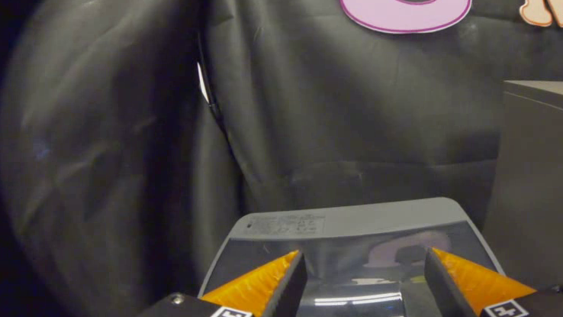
**How far does the grey top-loading washing machine at <348, 221> lie from the point of view of this shot?**
Its depth is about 323 mm.

**Let me know the depth of point <379, 13>.**
I'd estimate 365 mm.

**Which of these is closer to the viewer: point <473, 102> or point <316, 181>?**
That's point <473, 102>.

**distance camera point <165, 200>**
Roughly 354 mm.

**Distance of point <422, 128> from the lens?**
I'd say 441 mm.

**If I'm looking through this camera, how far away is point <455, 59>?**
Estimated at 357 mm.

**distance camera point <192, 21>**
About 390 mm.

**Say how far the grey top-loading washing machine at <348, 221> is from point <473, 102>.**
Straight line: 374 mm.

